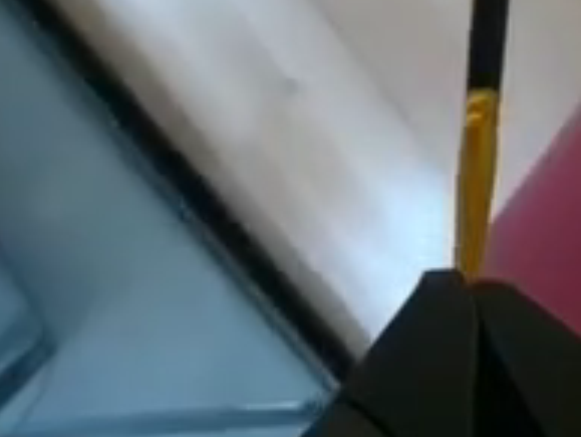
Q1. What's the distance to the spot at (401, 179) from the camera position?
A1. 40.1 cm from the camera.

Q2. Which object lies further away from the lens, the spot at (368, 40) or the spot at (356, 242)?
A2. I'd go with the spot at (356, 242).

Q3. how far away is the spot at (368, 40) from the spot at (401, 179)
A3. Somewhere around 6.6 cm.

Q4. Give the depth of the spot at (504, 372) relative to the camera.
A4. Roughly 8.4 cm from the viewpoint.

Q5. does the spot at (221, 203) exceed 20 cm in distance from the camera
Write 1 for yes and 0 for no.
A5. 1

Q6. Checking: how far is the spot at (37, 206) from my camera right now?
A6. Its depth is about 251.1 cm.

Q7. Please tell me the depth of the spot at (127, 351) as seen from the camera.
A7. Somewhere near 277.6 cm.

